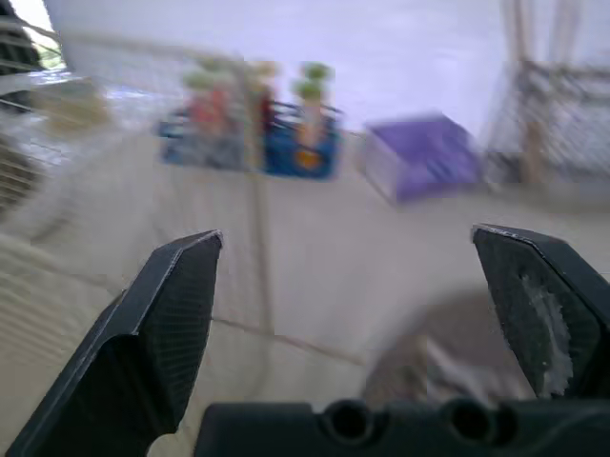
estimated depth of the surface at x=161, y=151	54.5 cm
the surface at x=132, y=307 distance to camera	6.3 cm
depth at the surface at x=513, y=151	44.8 cm
the surface at x=385, y=149 distance from viewpoint	44.5 cm
point-to-point distance the surface at x=385, y=149–the surface at x=569, y=390	40.5 cm
